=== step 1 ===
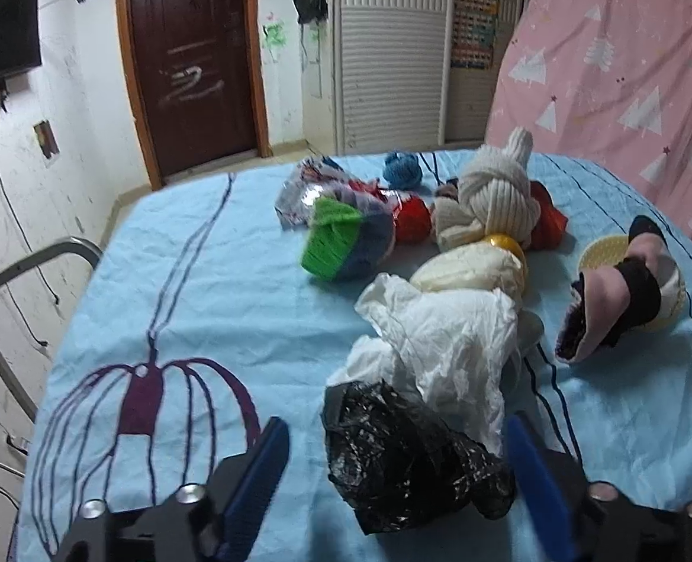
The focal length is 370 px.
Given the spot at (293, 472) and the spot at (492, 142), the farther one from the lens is the spot at (492, 142).
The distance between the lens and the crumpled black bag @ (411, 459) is 8.8 centimeters.
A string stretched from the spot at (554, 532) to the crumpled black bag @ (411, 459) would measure 4.3 centimeters.
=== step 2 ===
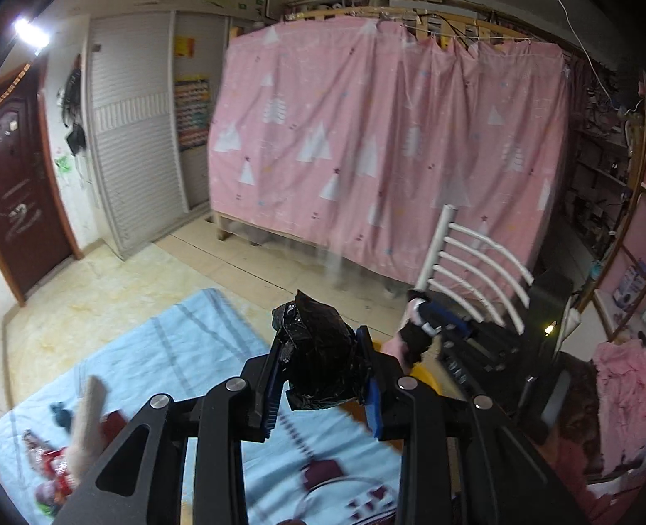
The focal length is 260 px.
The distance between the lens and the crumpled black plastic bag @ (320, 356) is 9.5 centimeters.
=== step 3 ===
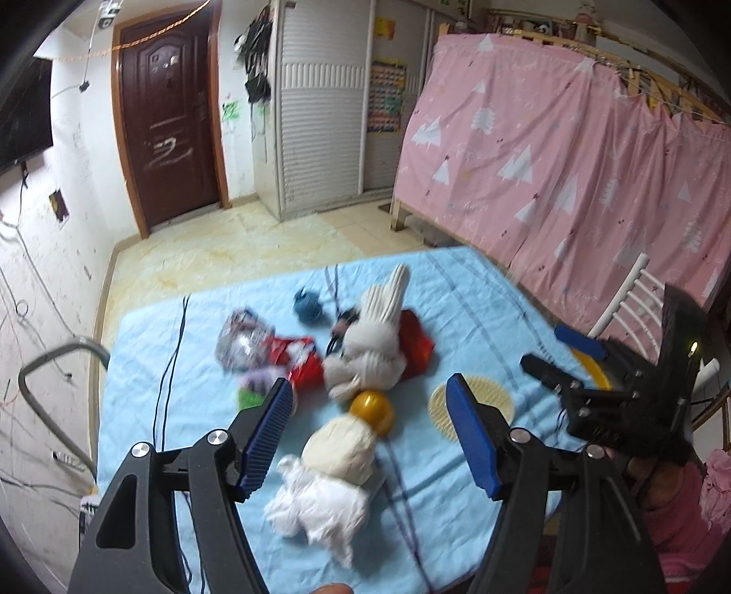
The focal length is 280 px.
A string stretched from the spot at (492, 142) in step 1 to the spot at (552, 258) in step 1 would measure 177.2 centimeters.
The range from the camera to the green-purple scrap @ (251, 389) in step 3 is 19.5 centimeters.
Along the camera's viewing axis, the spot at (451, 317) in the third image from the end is 13.0 centimeters out.
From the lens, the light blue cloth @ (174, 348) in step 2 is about 27.9 centimeters away.
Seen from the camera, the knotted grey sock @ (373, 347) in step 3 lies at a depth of 22.6 centimeters.
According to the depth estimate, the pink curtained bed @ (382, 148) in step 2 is 108.2 centimeters from the camera.
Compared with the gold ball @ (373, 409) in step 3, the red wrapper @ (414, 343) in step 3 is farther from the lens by 6.1 centimeters.
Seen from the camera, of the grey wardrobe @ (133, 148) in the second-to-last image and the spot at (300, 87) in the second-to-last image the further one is the grey wardrobe @ (133, 148) in the second-to-last image.
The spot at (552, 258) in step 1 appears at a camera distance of 23.2 centimeters.
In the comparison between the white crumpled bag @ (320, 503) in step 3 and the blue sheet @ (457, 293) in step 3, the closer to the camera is the white crumpled bag.
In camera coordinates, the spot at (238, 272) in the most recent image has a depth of 157.4 centimeters.
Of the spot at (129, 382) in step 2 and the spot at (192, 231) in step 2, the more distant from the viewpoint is the spot at (192, 231) in step 2.
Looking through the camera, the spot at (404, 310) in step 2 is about 139.3 centimeters away.
